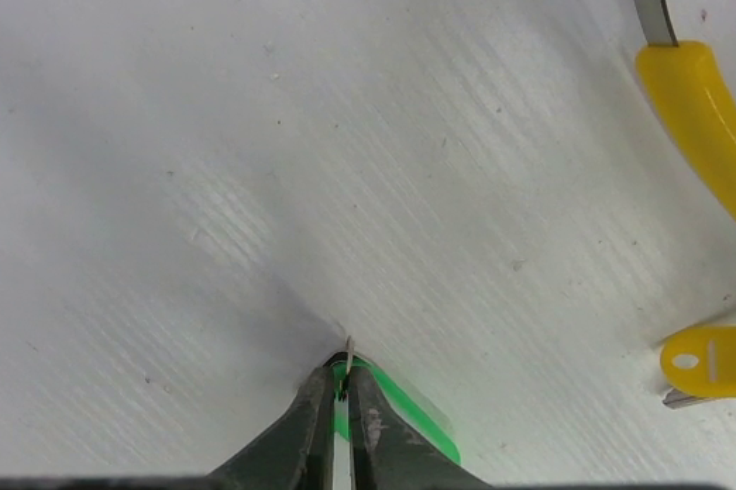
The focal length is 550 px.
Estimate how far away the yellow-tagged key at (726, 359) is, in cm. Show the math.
Actual size: about 1.8 cm
Edges: (726, 327), (726, 396)
Apparent size = 396 - 327 = 69 px
Distance = focal length * actual size / apparent size = 550 * 1.8 / 69 = 14.3 cm
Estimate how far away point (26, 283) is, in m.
0.143
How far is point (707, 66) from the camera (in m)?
0.121
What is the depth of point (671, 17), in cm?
12.5
